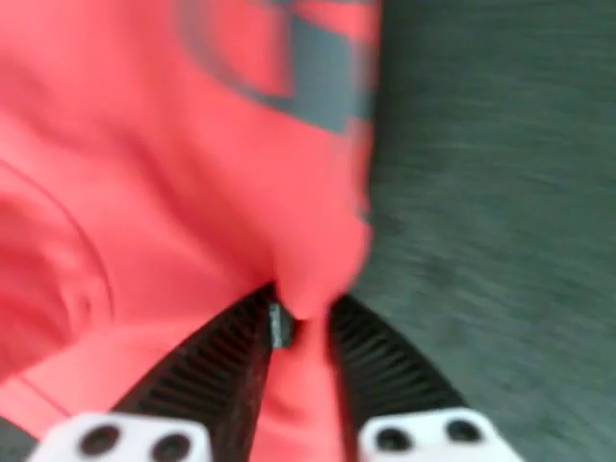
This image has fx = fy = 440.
Prompt: Depth to the spot at pixel x=54, y=218, please. Answer in mm. No need to be exact.
Response: around 140 mm

Prompt: Report the depth value at the spot at pixel x=243, y=381. Answer in mm. No need to be exact.
Response: around 94 mm

Prompt: Say the depth of the spot at pixel x=272, y=405. Answer in mm. No need to be exact.
Response: around 143 mm

Prompt: What's the depth to the spot at pixel x=419, y=114? Answer in mm. No need to be exact.
Response: around 134 mm

Prompt: Report the depth difference of the spot at pixel x=260, y=212 with respect to the spot at pixel x=422, y=413. Answer in mm. No need to be exact.
Response: around 49 mm

Prompt: What's the range from the camera to the spot at pixel x=549, y=296? Answer in mm. No need to be exact.
Response: around 151 mm

